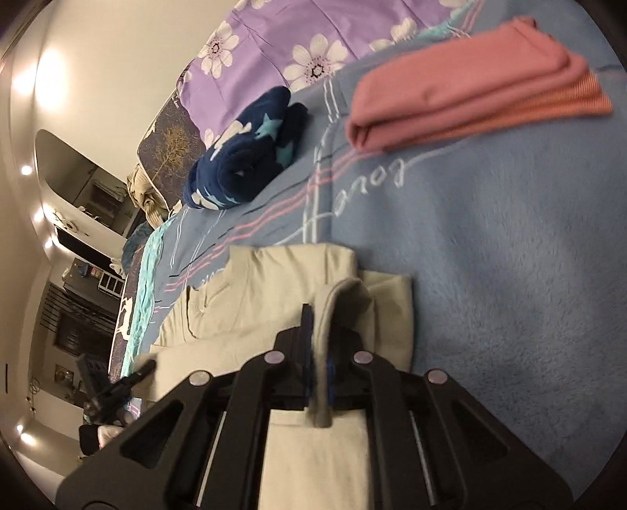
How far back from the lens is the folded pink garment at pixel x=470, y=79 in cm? Around 10.4 cm
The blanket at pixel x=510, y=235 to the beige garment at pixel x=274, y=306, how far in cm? Around 15.6 cm
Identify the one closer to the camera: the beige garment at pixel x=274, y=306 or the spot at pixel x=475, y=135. The spot at pixel x=475, y=135
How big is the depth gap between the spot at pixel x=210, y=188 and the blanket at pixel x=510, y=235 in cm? Around 29.8 cm
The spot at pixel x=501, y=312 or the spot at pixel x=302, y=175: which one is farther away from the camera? The spot at pixel x=302, y=175
